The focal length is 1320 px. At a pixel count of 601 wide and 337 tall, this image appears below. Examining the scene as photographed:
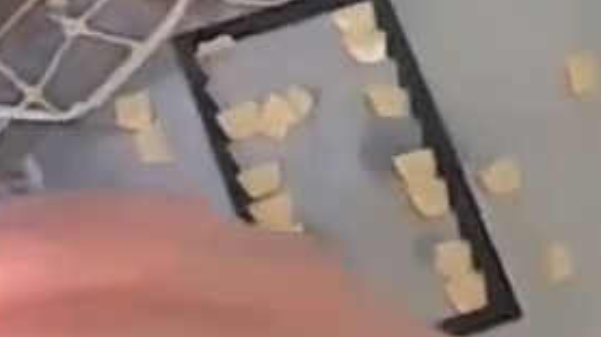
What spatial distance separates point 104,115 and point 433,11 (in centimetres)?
32.1

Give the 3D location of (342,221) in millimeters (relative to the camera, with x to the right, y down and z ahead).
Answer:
(37, 47, 1191)

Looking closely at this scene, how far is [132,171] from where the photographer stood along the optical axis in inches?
45.59

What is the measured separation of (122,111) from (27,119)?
0.286ft

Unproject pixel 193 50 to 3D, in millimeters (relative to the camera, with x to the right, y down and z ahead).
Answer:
(-97, -107, 1196)

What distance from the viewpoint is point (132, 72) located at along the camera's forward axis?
1197 mm

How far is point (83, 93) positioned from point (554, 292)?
0.457 meters

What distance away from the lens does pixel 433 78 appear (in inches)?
48.34

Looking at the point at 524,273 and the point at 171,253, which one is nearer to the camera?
the point at 171,253

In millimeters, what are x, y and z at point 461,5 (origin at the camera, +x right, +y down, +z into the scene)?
(150, -153, 1251)

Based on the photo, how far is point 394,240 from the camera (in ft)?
3.902

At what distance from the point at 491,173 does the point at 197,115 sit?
26.7 centimetres

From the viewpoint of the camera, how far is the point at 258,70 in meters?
1.204

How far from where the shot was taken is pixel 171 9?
3.956 feet

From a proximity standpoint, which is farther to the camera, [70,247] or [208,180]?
[208,180]

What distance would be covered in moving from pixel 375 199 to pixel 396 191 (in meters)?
0.021

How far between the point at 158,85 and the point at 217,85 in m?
0.054

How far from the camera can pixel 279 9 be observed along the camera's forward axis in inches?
47.59

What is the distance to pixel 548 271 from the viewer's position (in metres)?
1.210

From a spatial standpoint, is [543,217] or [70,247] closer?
[70,247]

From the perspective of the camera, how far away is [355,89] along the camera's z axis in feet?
3.982
